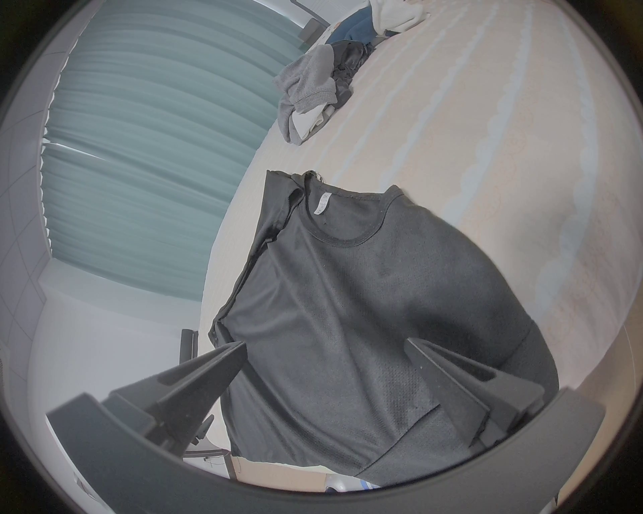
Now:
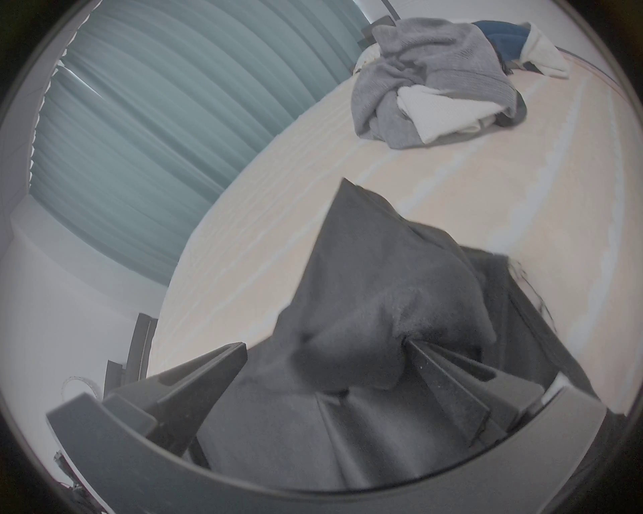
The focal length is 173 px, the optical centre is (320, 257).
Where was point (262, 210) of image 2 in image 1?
[253, 201]
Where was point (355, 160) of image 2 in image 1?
[286, 157]
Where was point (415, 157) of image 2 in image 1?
[303, 146]
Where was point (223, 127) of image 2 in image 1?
[214, 154]
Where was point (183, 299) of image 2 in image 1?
[217, 280]
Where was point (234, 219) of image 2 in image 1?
[240, 215]
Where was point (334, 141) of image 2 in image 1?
[281, 148]
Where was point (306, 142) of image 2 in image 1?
[271, 152]
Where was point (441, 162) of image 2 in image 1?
[309, 144]
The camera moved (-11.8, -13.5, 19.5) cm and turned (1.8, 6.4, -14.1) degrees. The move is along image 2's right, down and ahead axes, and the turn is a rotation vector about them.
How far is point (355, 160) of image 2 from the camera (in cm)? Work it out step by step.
Same point in image 1: (286, 157)
Lens distortion: too large to triangulate
Depth ≈ 21.6 cm
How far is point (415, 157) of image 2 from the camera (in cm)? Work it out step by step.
Same point in image 1: (303, 146)
Lens distortion: too large to triangulate
Depth ≈ 15.4 cm
